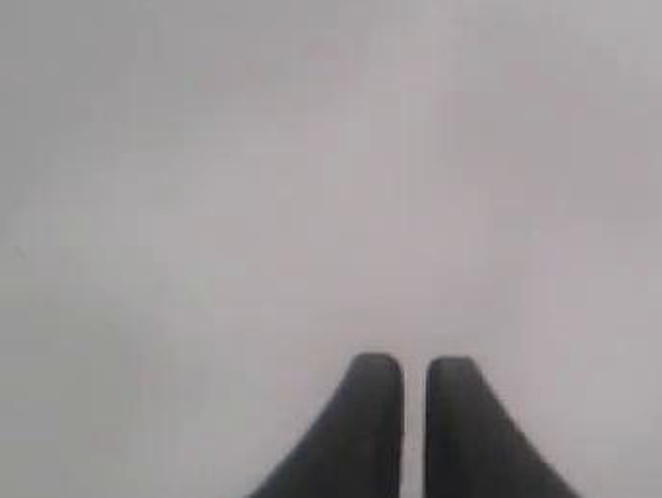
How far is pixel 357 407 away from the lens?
99 millimetres

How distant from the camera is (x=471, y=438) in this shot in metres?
0.091

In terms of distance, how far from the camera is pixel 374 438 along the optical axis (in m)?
0.094

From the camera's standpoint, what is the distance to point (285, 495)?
8.3 centimetres

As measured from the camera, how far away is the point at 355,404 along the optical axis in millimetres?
101
